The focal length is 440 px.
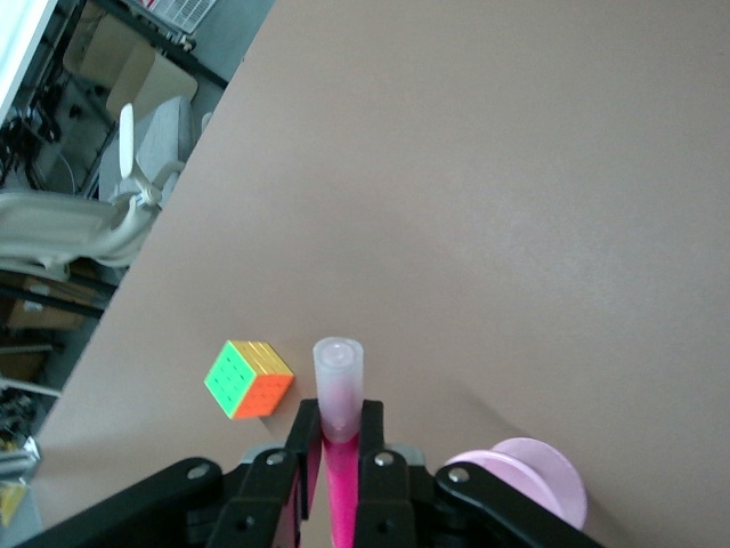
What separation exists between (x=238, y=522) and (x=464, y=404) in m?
0.326

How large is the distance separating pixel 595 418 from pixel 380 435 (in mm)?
263

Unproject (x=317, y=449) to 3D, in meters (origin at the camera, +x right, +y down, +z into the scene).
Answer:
(-0.017, 0.058, 0.151)

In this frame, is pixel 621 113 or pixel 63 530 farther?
pixel 621 113

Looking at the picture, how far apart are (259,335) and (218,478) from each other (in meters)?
0.438

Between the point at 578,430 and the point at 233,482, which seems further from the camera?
the point at 578,430

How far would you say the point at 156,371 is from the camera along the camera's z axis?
642 millimetres

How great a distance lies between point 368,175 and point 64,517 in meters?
0.736

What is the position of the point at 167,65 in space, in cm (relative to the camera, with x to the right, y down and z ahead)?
(-95.8, -101.6, 209.2)

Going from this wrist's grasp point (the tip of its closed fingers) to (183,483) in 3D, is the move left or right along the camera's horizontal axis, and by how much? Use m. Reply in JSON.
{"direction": "left", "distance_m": 0.034}

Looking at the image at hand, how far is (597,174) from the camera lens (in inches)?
14.16

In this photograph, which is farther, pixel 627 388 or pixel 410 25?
pixel 410 25

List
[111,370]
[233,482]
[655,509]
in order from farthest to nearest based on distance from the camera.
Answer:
[111,370] → [655,509] → [233,482]

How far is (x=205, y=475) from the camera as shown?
0.109 m

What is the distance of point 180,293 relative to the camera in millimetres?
640

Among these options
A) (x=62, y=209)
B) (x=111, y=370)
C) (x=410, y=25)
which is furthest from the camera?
(x=62, y=209)

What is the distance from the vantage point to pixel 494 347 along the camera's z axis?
1.253 feet

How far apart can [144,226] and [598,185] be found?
1.118 meters

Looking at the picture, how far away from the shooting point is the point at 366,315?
460mm

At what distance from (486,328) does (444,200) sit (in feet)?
0.430

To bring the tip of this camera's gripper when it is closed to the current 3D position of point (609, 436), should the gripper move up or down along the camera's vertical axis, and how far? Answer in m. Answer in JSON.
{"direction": "down", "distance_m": 0.054}

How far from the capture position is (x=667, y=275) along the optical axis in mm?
322

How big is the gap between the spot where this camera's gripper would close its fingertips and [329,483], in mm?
18

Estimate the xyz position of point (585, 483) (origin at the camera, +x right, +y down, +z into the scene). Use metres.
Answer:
(0.163, 0.153, 0.328)

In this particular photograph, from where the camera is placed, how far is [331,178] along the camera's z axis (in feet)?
1.697

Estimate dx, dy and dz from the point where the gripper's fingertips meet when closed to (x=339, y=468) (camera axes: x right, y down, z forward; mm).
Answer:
(0, 6, -5)

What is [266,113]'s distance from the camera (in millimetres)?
601
